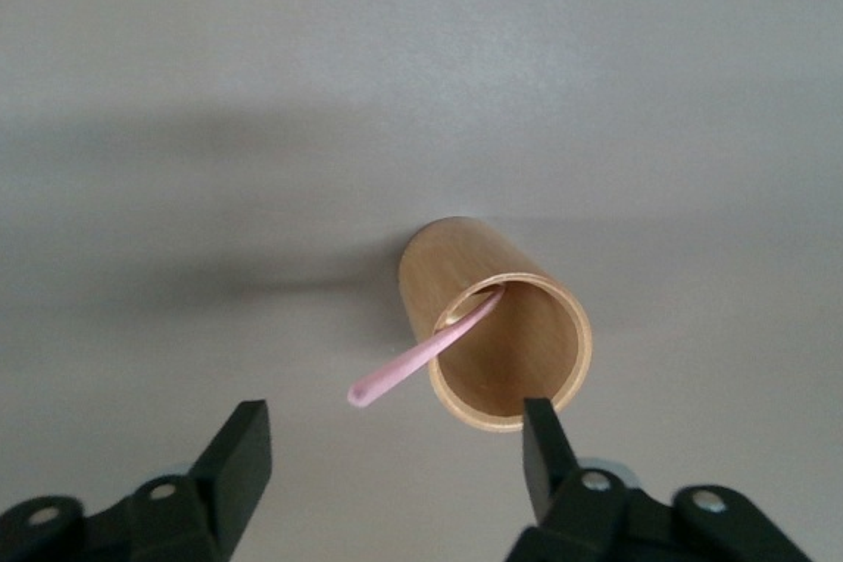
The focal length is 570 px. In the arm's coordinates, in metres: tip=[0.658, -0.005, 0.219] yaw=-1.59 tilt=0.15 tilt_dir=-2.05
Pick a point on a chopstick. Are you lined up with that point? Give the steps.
Chopstick: at (422, 362)
Spot straight below the gripper: (369, 242)
Gap right in the image ≈ 0.016 m
Gap up in the image ≈ -0.012 m
Image right, in the arm's axes = (cos(yaw), sin(yaw)) = (cos(-1.59), sin(-1.59)) = (-0.019, -1.000)
Image up, in the arm's axes = (-sin(yaw), cos(yaw)) = (1.000, -0.019)
Move = gap right * image right + gap up * image up = 0.016 * (-0.019, -1.000) + (-0.012) * (1.000, -0.019) = (-0.012, -0.016) m
Goal = tip + move = (0.658, -0.005) + (-0.012, -0.016) = (0.646, -0.021) m
Distance to move = sqrt((-0.012)^2 + (-0.016)^2) = 0.02000 m
Lined up (within 0.02 m)? 0.02000 >= 0.02, so no
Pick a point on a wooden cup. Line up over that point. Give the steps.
Wooden cup: at (511, 334)
Spot straight below the gripper: (369, 242)
Gap right in the image ≈ 0.083 m
Gap up in the image ≈ -0.048 m
Image right, in the arm's axes = (cos(yaw), sin(yaw)) = (cos(-1.59), sin(-1.59)) = (-0.019, -1.000)
Image up, in the arm's axes = (-sin(yaw), cos(yaw)) = (1.000, -0.019)
Move = gap right * image right + gap up * image up = 0.083 * (-0.019, -1.000) + (-0.048) * (1.000, -0.019) = (-0.050, -0.082) m
Goal = tip + move = (0.658, -0.005) + (-0.050, -0.082) = (0.608, -0.087) m
Distance to move = sqrt((-0.050)^2 + (-0.082)^2) = 0.096 m
Lined up already (within 0.02 m)? 0.096 >= 0.02, so no
